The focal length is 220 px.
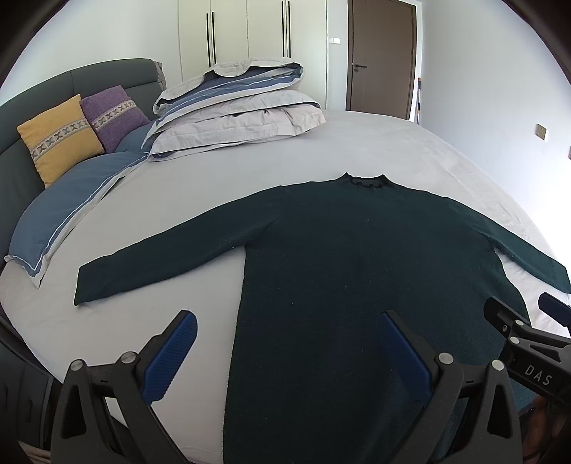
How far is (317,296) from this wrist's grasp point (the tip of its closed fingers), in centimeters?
14.1

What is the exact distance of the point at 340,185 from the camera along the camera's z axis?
1.491ft

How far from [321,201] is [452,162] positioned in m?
0.644

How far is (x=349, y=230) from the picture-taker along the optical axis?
1.114ft

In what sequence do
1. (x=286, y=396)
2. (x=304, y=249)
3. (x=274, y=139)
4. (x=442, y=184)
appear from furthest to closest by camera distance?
1. (x=274, y=139)
2. (x=442, y=184)
3. (x=304, y=249)
4. (x=286, y=396)

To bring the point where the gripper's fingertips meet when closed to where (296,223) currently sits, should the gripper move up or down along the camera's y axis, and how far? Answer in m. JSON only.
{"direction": "up", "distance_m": 0.071}

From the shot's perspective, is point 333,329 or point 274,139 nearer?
point 333,329

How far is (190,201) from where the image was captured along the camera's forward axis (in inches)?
17.89

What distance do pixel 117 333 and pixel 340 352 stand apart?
0.997ft

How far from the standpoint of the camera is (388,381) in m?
0.178

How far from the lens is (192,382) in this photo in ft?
0.639

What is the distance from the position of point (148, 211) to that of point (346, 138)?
70.1 cm

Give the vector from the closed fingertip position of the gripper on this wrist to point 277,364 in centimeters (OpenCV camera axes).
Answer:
(-0.9, 9.1, 7.7)

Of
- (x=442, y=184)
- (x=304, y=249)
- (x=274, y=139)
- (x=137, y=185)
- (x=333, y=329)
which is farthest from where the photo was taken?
(x=274, y=139)

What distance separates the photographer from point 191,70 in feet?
5.920

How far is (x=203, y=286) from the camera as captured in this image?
28.8 centimetres

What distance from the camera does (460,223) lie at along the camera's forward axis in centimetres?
33.6

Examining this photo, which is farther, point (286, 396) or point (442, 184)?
point (442, 184)

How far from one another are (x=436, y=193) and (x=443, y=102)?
2192mm

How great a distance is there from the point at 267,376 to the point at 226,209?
0.987 ft

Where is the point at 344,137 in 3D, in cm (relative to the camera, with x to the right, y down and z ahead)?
(22.2, -41.2, 73.3)

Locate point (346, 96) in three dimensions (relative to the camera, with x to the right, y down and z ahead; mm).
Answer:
(749, -1852, 2175)

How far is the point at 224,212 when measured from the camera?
392mm

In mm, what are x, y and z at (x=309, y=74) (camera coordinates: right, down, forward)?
(271, -2012, 1966)

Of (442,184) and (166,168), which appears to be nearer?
(442,184)

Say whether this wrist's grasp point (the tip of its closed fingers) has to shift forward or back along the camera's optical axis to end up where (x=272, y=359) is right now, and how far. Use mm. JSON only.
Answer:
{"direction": "forward", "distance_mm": 81}

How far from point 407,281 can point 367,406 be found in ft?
0.571
